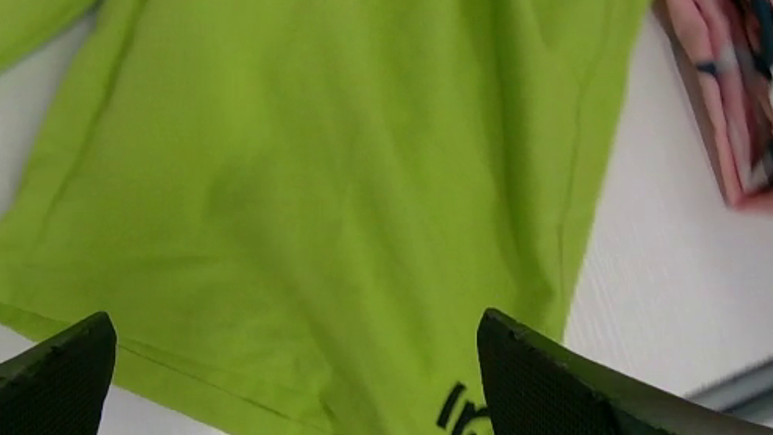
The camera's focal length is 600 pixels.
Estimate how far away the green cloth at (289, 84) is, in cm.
30.5
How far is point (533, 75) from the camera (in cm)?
30.1
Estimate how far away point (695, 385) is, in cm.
34.0
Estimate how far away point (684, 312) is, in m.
0.341
